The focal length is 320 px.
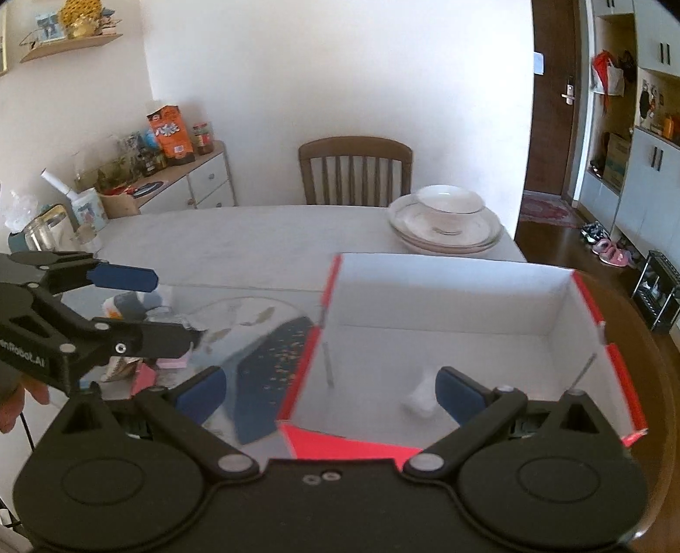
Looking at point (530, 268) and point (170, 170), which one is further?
point (170, 170)

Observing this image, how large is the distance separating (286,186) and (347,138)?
1.216 ft

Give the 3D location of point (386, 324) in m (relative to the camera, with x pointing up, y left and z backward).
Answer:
(-0.060, -0.058, -0.401)

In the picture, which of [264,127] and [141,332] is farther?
[264,127]

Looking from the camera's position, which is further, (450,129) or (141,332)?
(450,129)

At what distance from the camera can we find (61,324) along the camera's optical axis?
10.7 centimetres

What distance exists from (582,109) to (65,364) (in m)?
3.312

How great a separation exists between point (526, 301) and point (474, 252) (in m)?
0.145

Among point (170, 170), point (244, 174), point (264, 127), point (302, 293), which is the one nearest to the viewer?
point (302, 293)

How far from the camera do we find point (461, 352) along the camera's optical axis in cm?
36.2

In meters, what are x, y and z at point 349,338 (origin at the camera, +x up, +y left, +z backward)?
(-0.076, -0.012, -0.393)

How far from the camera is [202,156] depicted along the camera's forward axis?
1.247 meters

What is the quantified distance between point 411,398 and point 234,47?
54.57 inches

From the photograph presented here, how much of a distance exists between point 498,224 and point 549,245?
1892 mm

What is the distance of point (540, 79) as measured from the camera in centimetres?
201.7

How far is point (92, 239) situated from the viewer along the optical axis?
0.656m

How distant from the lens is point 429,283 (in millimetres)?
355

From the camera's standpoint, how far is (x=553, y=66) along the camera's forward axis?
1.902 meters

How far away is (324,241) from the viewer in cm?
59.6

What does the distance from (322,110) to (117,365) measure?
3.797ft

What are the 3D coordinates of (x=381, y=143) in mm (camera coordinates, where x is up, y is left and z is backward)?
(498, -156, -1134)

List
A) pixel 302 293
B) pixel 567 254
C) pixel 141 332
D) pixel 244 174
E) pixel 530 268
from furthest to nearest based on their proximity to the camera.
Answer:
pixel 567 254 > pixel 244 174 > pixel 302 293 > pixel 530 268 > pixel 141 332

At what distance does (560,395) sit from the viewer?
0.289m
